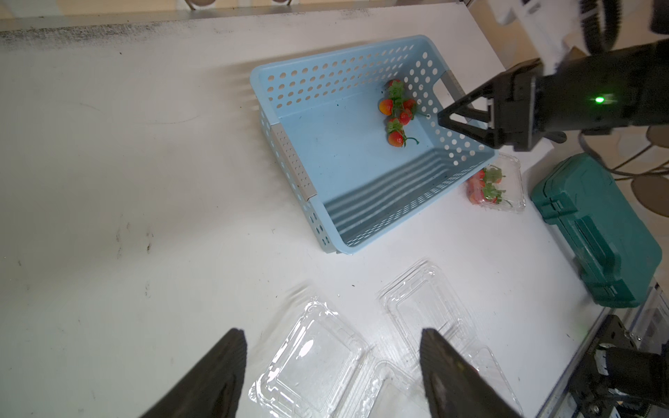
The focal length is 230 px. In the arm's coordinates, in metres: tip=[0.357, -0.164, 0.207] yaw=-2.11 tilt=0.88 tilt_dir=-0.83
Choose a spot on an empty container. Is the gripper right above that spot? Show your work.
Empty container: pixel (312, 357)
Spot straight below the gripper: (278, 316)
Error right in the picture ≈ 0.041 m
Error up in the picture ≈ -0.041 m
Picture right, in the arm's axes = (cos(yaw), sin(yaw)) = (cos(-2.11), sin(-2.11)) = (-0.513, -0.858)
Picture up, in the arm's axes = (-sin(yaw), cos(yaw)) = (0.858, -0.513)
Move = error right × picture right + error up × picture up = 0.041 × (-0.513, -0.858) + (-0.041) × (0.858, -0.513) = (-0.056, -0.014) m
New position = tip + move = (0.357, -0.164) + (-0.056, -0.014) = (0.301, -0.178) m
Distance to move = √((-0.056)² + (-0.014)²) = 0.058 m
Lined up (within 0.02 m)? 0.058 ≥ 0.02, so no
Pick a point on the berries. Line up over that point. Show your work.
Berries: pixel (396, 112)
Spot straight below the gripper: (278, 316)
Error right in the picture ≈ 0.169 m
Error up in the picture ≈ 0.297 m
Picture right, in the arm's axes = (cos(yaw), sin(yaw)) = (cos(-2.11), sin(-2.11)) = (-0.513, -0.858)
Picture up, in the arm's axes = (-sin(yaw), cos(yaw)) = (0.858, -0.513)
Move = error right × picture right + error up × picture up = 0.169 × (-0.513, -0.858) + 0.297 × (0.858, -0.513) = (0.168, -0.297) m
New position = tip + move = (0.357, -0.164) + (0.168, -0.297) = (0.525, -0.461) m
Distance to move = √(0.168² + (-0.297)²) = 0.341 m
Lined up to begin with (within 0.02 m)? 0.341 ≥ 0.02, so no
